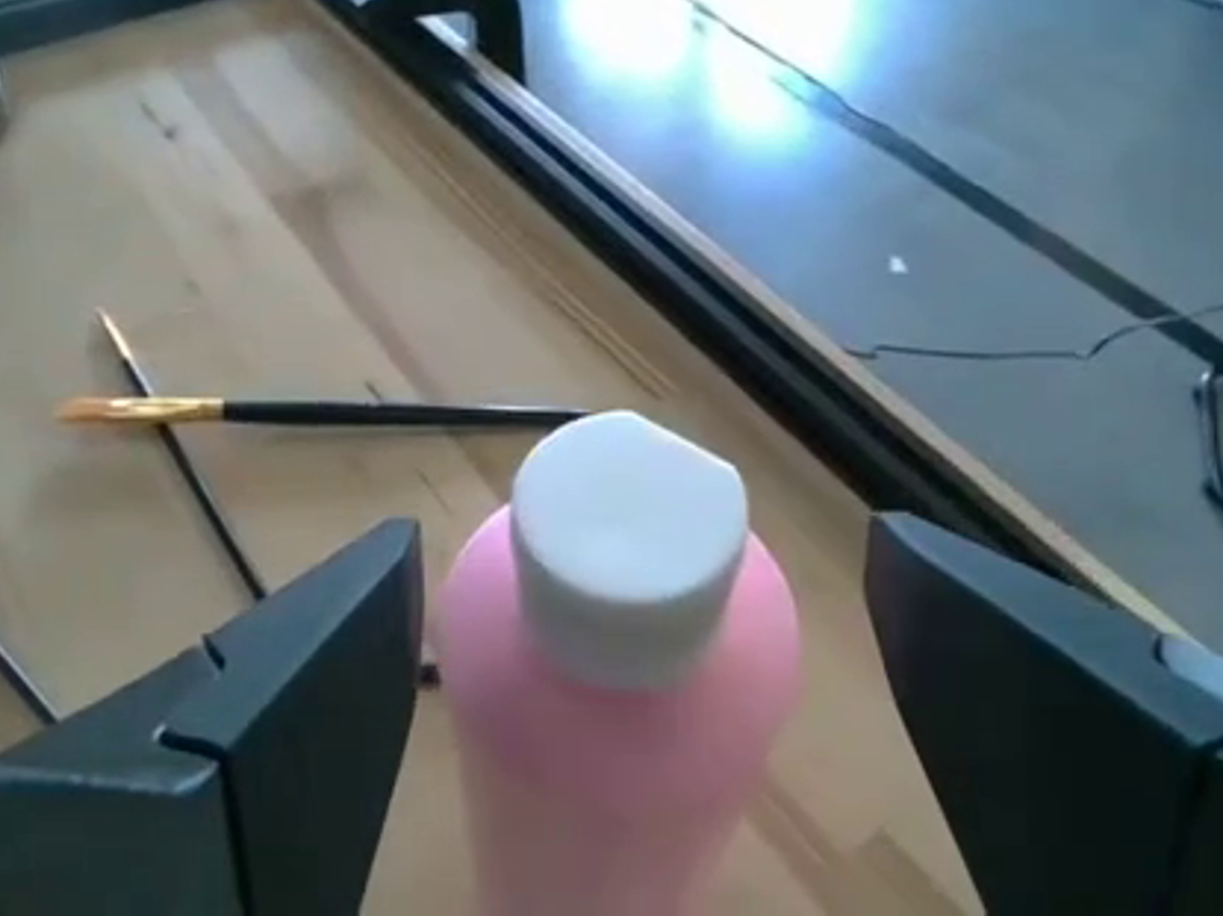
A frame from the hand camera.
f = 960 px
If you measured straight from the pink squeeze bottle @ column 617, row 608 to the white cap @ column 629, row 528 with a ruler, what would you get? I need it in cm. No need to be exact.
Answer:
I'd say 1 cm.
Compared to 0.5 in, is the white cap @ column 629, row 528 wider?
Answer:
yep
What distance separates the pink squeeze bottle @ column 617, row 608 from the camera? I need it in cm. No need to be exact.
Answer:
The camera is 10 cm from the pink squeeze bottle @ column 617, row 608.
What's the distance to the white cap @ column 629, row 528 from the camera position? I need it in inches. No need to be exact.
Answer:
Estimated at 4 in.
